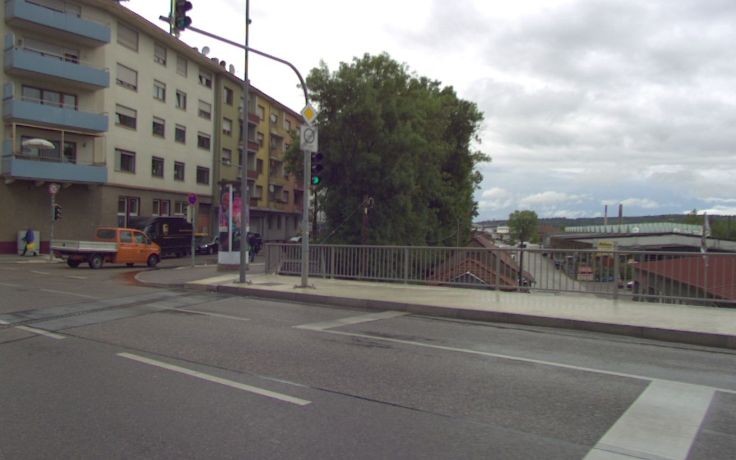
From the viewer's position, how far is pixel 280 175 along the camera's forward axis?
222 ft

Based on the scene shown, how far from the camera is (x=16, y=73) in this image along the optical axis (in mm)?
29561

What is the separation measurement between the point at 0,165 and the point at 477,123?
162 feet

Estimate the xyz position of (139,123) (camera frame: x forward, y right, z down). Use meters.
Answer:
(39.47, -16.75, -7.60)

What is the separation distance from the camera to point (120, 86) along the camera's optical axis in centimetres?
3732

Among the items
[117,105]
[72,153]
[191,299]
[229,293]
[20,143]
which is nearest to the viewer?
[229,293]

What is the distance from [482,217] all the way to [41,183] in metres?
29.7

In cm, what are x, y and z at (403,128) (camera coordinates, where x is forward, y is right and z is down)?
(3141, 189, -549)

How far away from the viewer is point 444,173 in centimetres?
4612

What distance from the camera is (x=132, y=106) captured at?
126 feet

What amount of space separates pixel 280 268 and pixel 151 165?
34524mm

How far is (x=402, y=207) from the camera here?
37019 mm

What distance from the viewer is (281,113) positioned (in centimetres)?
6538

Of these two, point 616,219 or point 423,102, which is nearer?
point 616,219

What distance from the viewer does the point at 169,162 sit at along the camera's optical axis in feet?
143

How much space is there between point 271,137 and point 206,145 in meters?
14.8

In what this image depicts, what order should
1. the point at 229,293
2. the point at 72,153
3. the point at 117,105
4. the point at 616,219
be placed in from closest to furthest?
1. the point at 616,219
2. the point at 229,293
3. the point at 72,153
4. the point at 117,105

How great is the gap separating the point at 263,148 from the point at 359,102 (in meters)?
32.4

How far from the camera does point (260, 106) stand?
58603mm

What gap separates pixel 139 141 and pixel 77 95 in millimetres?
7385

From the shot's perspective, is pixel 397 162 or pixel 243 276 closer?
pixel 243 276

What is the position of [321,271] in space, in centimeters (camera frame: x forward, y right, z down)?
(1051, -89, 76)

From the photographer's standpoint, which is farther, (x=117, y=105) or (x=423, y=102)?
(x=117, y=105)
